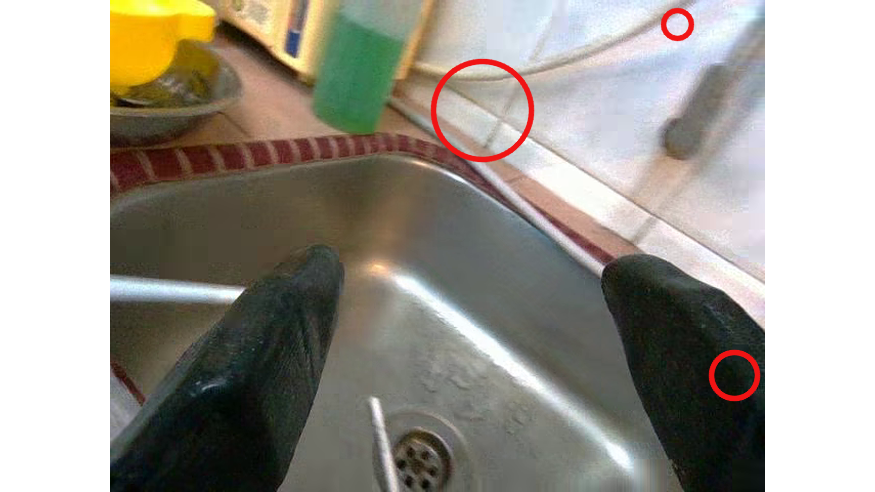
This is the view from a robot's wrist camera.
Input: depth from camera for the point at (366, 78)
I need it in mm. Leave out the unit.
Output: 319
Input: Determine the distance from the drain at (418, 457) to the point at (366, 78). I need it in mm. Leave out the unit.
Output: 298
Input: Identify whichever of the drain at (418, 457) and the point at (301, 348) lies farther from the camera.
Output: drain at (418, 457)
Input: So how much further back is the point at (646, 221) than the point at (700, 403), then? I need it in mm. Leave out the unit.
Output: 335
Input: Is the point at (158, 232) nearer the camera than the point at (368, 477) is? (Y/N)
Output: Y
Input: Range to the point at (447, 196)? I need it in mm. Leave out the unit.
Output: 396
